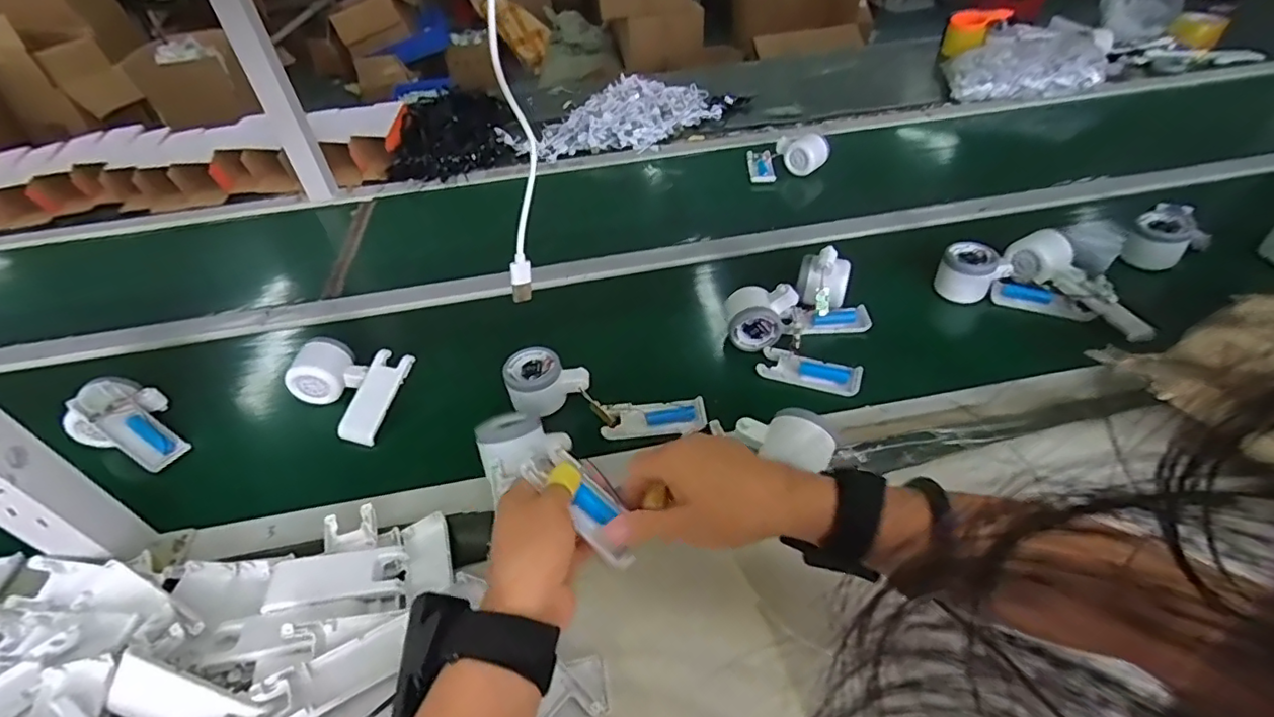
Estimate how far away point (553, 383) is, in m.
0.557
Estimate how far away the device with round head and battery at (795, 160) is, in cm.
96.3
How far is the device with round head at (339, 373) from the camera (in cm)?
61.6
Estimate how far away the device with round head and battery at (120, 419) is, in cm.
59.6
